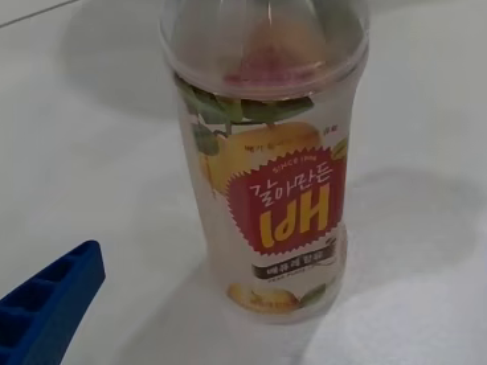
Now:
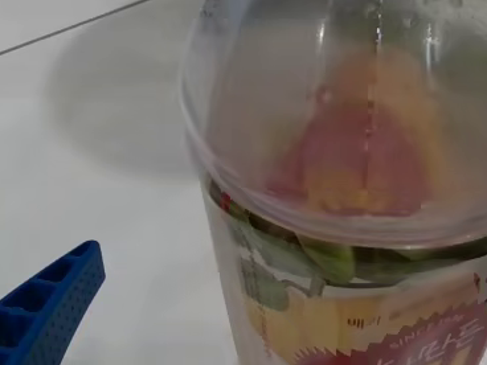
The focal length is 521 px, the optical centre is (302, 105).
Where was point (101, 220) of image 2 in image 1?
[103, 147]
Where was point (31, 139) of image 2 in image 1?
[45, 88]
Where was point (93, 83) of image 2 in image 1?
[93, 46]
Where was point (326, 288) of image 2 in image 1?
[232, 128]
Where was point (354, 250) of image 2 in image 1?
[241, 101]
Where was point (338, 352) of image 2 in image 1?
[244, 172]
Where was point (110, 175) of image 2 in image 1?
[109, 115]
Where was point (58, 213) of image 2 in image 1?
[70, 142]
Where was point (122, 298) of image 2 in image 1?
[120, 199]
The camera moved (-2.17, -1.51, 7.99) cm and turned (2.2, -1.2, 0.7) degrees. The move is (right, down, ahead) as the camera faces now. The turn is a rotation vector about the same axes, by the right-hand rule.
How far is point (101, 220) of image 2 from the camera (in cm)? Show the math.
Match in image 1: (103, 147)
Lens distortion: small
Without the rotation = (103, 147) rotated by (-2.2, 1.2, -0.7) degrees = (115, 169)
Disparity in y = 169 - 220 = -51 px
Pixels from centre = 169 - 105 = 64 px
Depth = (focal length * move down - pixels from centre * move ahead) / disparity = (521 * (-1.51) - 64 * 7.99) / (-51) = (-786.71 - 511.36) / (-51) = -1298.07 / (-51) = 25.5 cm
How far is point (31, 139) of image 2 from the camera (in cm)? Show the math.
Match in image 1: (45, 88)
Lens distortion: small
Without the rotation = (45, 88) rotated by (-2.2, 1.2, -0.7) degrees = (58, 111)
Disparity in y = 111 - 139 = -28 px
Pixels from centre = 111 - 105 = 6 px
Depth = (focal length * move down - pixels from centre * move ahead) / disparity = (521 * (-1.51) - 6 * 7.99) / (-28) = (-786.71 - 47.94) / (-28) = -834.65 / (-28) = 29.8 cm
